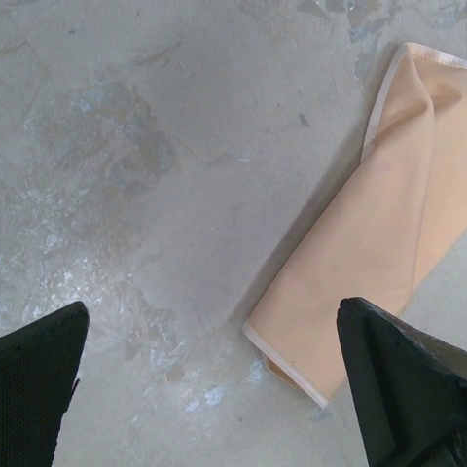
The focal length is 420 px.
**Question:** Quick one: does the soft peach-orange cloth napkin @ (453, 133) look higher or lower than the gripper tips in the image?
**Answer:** higher

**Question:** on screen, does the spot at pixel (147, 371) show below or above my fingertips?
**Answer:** below

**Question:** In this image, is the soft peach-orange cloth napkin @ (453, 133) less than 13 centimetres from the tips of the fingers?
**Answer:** no

